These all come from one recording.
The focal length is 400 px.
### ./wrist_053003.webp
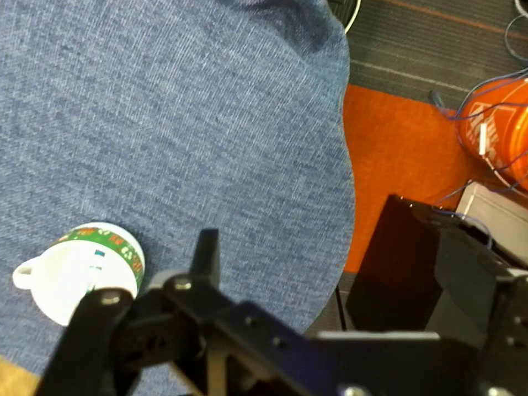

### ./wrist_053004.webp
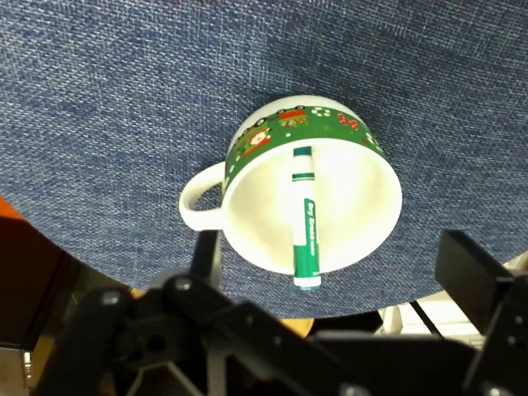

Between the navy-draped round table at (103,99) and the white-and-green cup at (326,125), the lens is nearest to the white-and-green cup.
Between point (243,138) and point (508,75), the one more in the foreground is point (243,138).
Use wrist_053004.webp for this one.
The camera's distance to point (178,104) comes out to 30.8 cm.
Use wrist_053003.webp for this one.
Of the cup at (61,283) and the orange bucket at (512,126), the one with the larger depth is the orange bucket.
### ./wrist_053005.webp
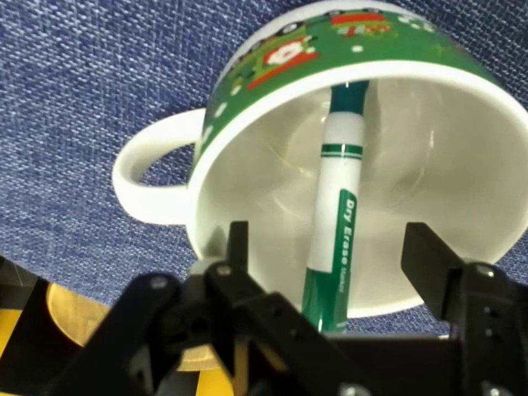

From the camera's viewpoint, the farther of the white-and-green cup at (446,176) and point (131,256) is point (131,256).
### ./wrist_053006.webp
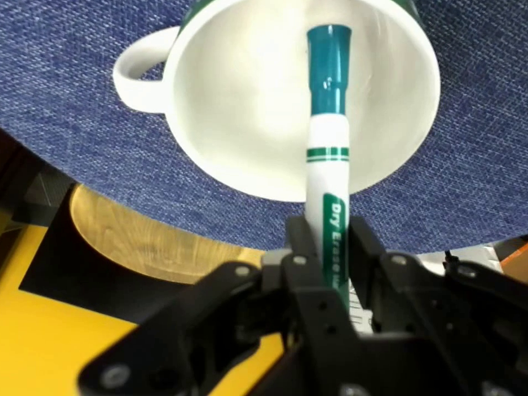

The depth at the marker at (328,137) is 15.9 cm.
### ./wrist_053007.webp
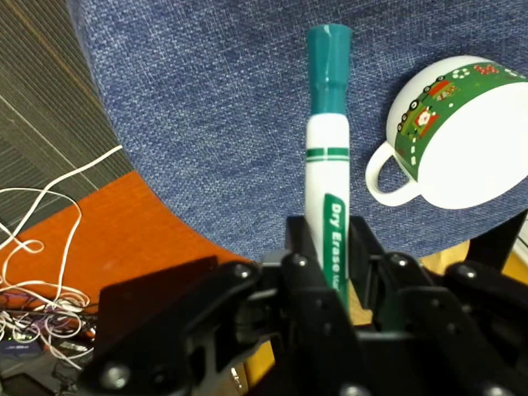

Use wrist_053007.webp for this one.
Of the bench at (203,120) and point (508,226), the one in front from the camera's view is the bench at (203,120).
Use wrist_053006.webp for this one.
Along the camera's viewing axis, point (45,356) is 125.8 cm out.
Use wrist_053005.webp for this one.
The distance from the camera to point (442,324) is 36.5 cm.
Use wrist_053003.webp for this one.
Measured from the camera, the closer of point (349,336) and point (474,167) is point (349,336).
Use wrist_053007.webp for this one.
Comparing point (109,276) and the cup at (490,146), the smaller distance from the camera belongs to the cup at (490,146).
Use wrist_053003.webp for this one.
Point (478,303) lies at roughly 13.3 cm from the camera.
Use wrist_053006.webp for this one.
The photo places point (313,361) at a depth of 7.8 cm.
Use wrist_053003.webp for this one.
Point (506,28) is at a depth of 161.9 cm.
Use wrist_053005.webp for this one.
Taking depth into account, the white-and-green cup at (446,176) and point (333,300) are 7.6 cm apart.
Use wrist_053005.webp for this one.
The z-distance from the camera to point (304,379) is 7.3 cm.
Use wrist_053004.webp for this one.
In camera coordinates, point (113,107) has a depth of 30.5 cm.
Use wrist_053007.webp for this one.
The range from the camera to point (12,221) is 129.3 cm.
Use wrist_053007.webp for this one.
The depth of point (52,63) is 103.5 cm.
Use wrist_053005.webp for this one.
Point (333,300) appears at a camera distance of 16.6 cm.
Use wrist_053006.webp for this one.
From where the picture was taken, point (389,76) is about 18.7 cm away.
